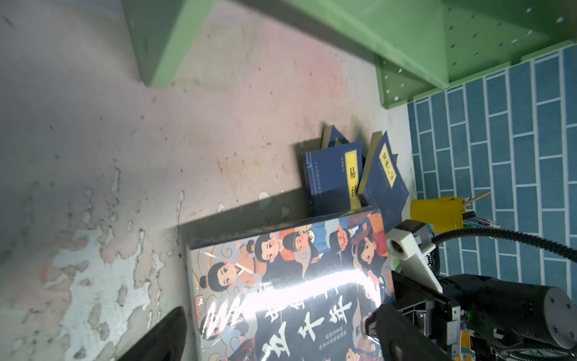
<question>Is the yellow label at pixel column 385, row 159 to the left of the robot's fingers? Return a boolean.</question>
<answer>False</answer>
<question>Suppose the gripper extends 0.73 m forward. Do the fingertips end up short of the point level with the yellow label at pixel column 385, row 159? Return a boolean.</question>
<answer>False</answer>
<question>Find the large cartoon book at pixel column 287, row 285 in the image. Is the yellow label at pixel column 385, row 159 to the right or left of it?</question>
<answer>Right.</answer>
